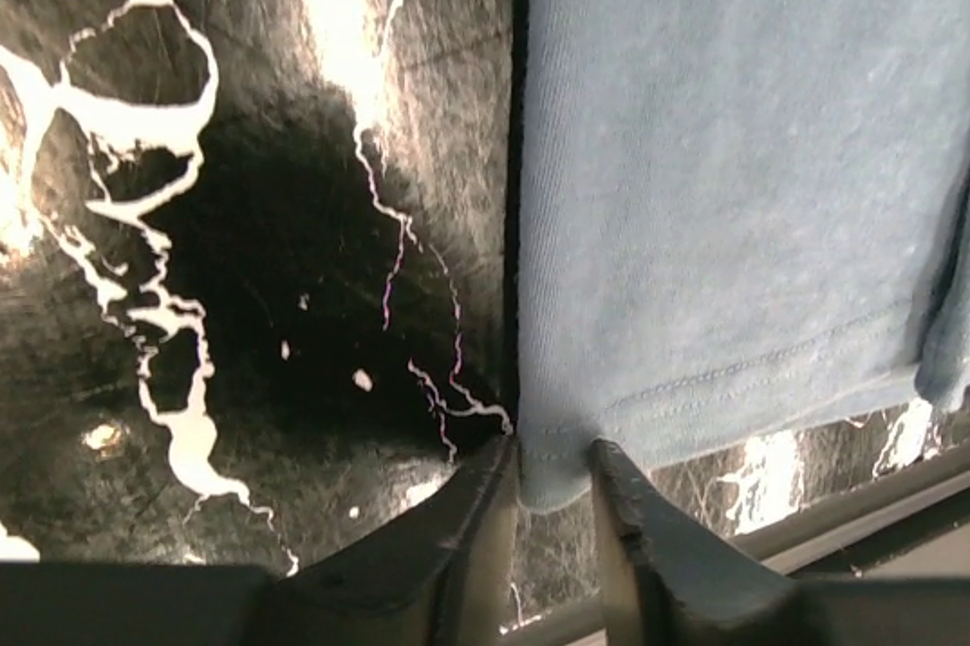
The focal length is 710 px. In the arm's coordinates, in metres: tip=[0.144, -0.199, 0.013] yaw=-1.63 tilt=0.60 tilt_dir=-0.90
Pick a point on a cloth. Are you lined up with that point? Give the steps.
Cloth: pixel (826, 159)
Going straight down, the gripper lands at: (547, 459)
Gap right in the image ≈ 0.067 m
Gap up in the image ≈ 0.057 m
Image right, in the arm's axes = (cos(yaw), sin(yaw)) = (cos(-1.63), sin(-1.63)) = (-0.059, -0.998)
Image up, in the arm's axes = (-sin(yaw), cos(yaw)) = (0.998, -0.059)
Move = gap right × image right + gap up × image up = 0.067 × (-0.059, -0.998) + 0.057 × (0.998, -0.059) = (0.053, -0.070) m
New position = tip + move = (0.144, -0.199) + (0.053, -0.070) = (0.197, -0.269) m
Distance to move = √(0.053² + (-0.070)²) = 0.088 m
Lined up (within 0.02 m)? 0.088 ≥ 0.02, so no
